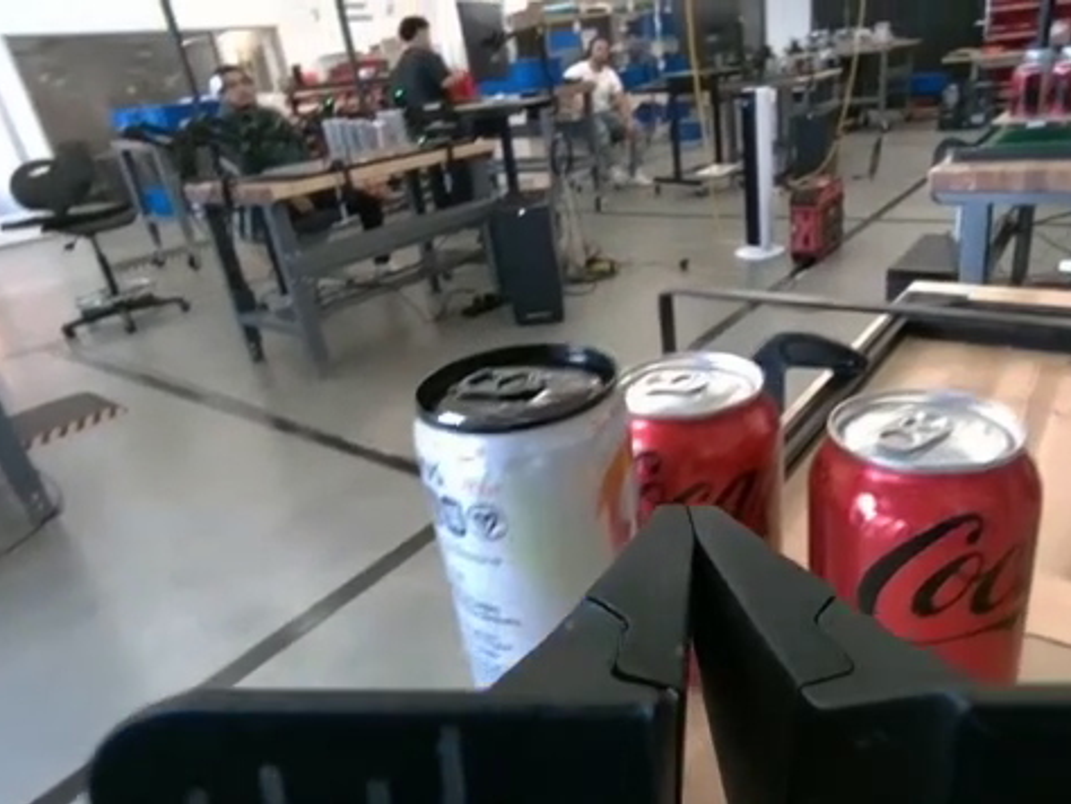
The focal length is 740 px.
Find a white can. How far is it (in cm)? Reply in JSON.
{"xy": [518, 531], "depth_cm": 17.9}
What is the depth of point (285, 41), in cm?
491.1
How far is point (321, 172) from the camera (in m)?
3.111
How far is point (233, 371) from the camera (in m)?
3.485
